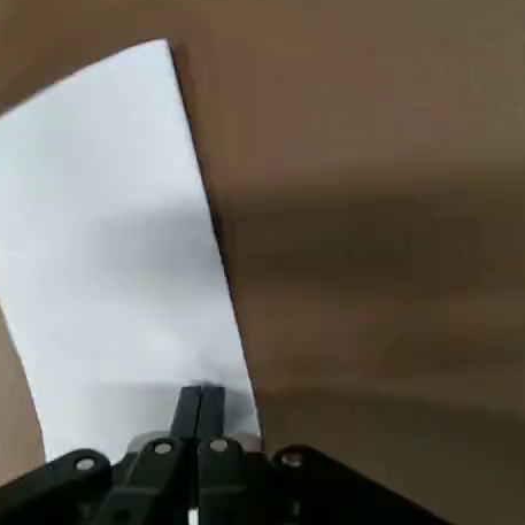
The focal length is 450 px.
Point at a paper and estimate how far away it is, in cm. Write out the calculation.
Pixel: (82, 185)
Endpoints: (54, 85), (145, 431)
Span in pixels = sqrt((145 - 54)^2 + (431 - 85)^2) = 358 px
True span ≈ 14.1 cm
Depth = focal length * true span / span in pixels = 450 * 14.1 / 358 = 17.7 cm
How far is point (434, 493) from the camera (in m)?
0.118
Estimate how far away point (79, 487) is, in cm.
9.6
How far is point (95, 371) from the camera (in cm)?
19.0
